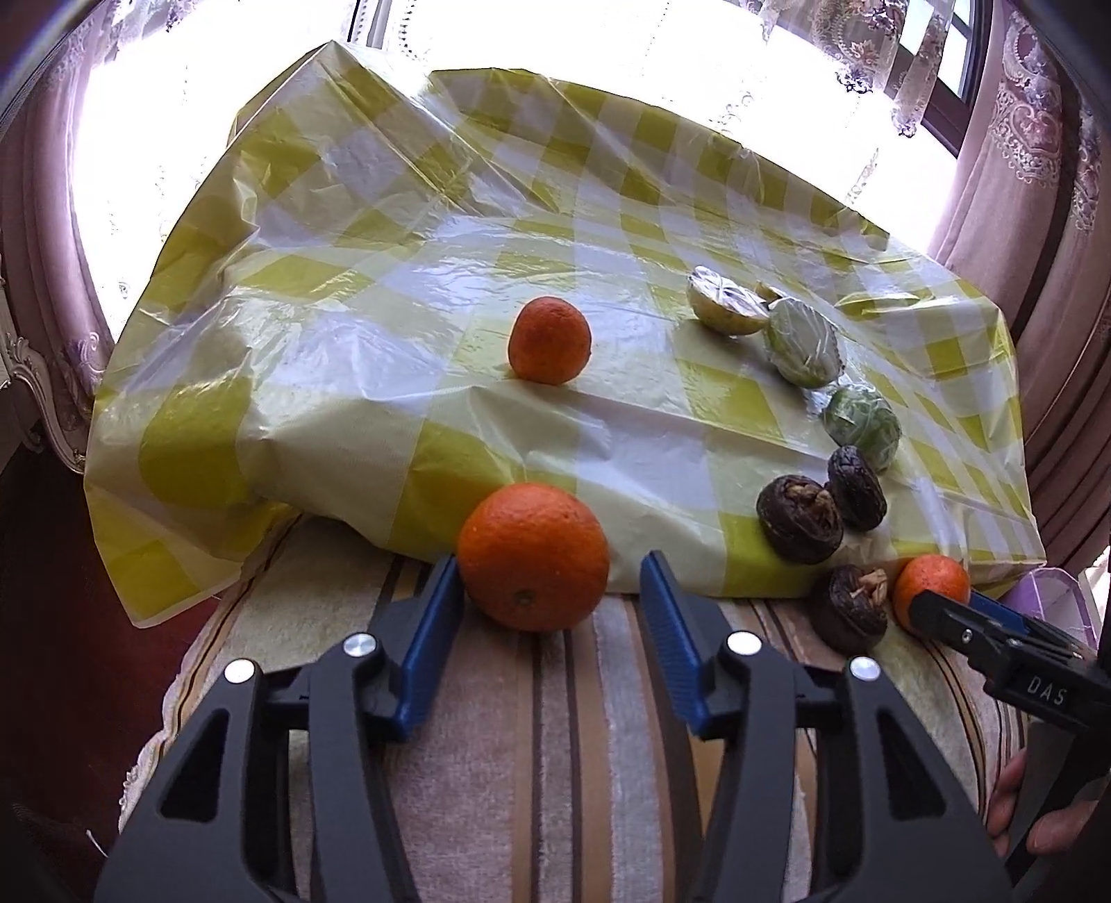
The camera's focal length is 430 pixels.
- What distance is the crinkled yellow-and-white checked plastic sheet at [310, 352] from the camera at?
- approximately 0.130 m
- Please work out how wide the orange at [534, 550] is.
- approximately 0.038 m
